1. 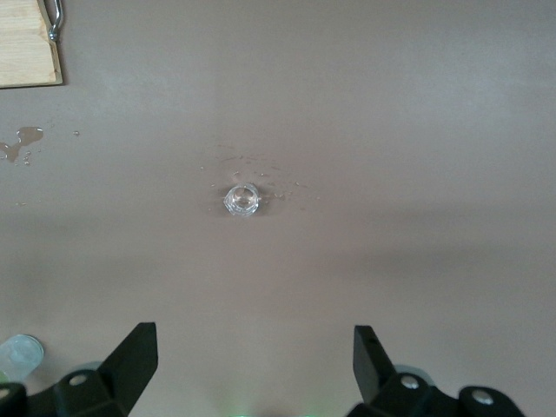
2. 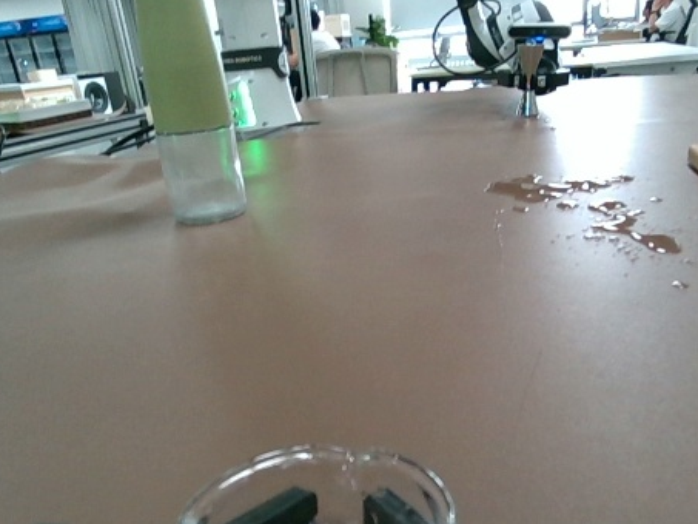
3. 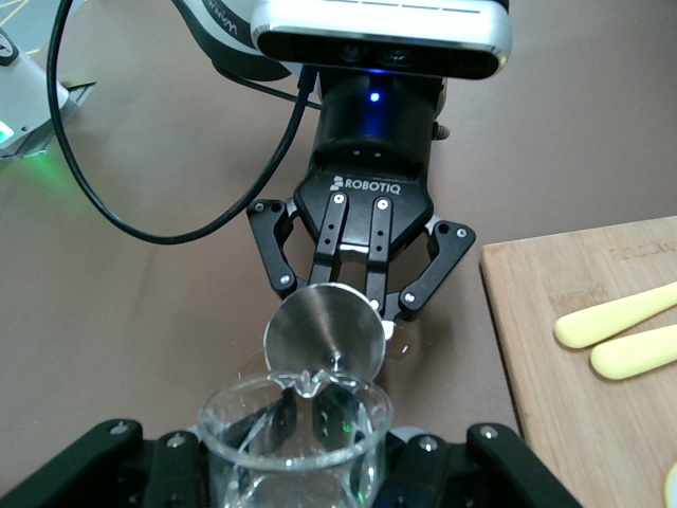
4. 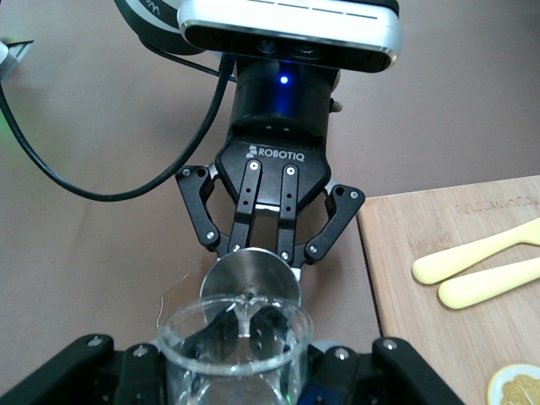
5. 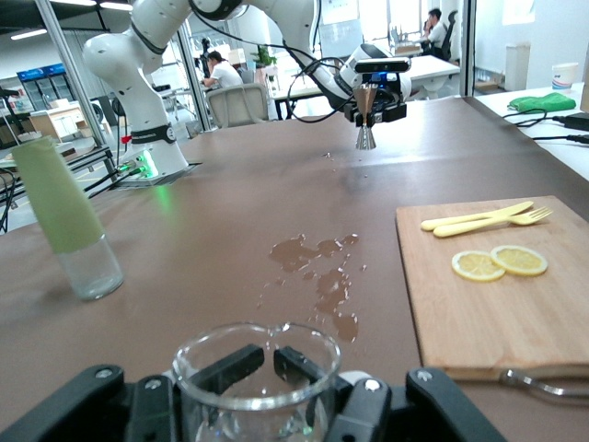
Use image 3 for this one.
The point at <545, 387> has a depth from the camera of twenty-five centimetres.
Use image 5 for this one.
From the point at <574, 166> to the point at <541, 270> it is forty-one centimetres.
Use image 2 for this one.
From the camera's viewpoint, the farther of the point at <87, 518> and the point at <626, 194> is the point at <626, 194>.
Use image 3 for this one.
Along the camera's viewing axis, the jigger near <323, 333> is twenty centimetres out.
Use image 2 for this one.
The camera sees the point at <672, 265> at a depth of thirty-six centimetres.
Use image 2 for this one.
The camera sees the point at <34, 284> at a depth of forty-five centimetres.
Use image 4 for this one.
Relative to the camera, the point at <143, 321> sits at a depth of thirty-one centimetres.
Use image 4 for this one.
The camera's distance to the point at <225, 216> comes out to thirty-six centimetres.
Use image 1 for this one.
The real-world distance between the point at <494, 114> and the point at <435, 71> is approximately twelve centimetres.
